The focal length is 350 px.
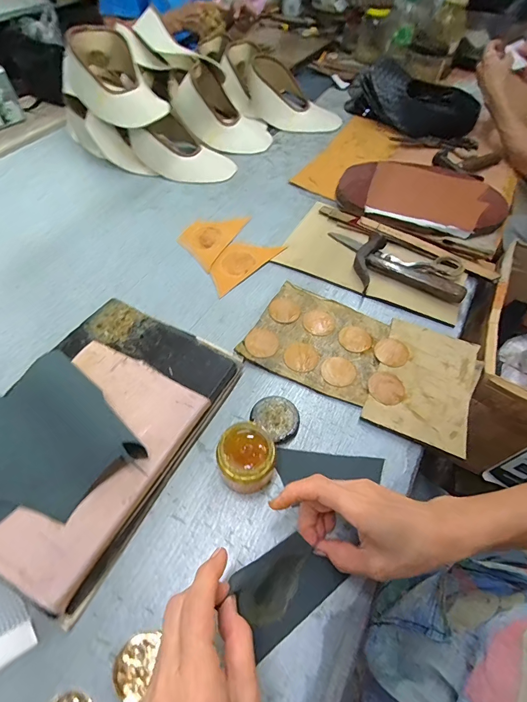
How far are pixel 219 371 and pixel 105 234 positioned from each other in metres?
0.380

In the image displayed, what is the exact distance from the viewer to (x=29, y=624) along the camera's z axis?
0.310 m

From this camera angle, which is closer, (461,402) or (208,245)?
(461,402)

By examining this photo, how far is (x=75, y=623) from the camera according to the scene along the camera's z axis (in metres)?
0.310

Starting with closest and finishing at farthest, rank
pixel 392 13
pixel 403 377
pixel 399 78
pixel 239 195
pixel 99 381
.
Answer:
pixel 99 381 < pixel 403 377 < pixel 239 195 < pixel 399 78 < pixel 392 13

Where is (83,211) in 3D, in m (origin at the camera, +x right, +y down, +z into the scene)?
(-0.332, -0.258, 0.654)

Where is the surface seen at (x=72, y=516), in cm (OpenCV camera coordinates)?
(-17.5, 15.2, 32.4)

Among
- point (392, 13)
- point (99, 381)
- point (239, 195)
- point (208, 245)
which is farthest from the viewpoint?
point (392, 13)

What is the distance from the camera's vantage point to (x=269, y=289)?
1.796ft

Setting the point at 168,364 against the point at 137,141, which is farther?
the point at 137,141

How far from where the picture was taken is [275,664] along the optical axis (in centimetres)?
30.3

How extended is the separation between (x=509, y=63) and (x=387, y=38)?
482mm

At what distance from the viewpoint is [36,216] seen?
0.639m

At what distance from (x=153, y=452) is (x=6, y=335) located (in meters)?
0.303

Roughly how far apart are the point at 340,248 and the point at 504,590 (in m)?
0.503

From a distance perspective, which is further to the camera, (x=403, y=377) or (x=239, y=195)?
(x=239, y=195)

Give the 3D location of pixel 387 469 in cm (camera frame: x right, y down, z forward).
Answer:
(14.0, 13.4, 39.8)

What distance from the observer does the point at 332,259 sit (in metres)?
0.597

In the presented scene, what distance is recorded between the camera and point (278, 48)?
1369 mm

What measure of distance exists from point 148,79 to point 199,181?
29.8 centimetres

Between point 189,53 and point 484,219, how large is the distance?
0.754 metres

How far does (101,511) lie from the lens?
330mm

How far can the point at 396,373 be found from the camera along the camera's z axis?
0.459m
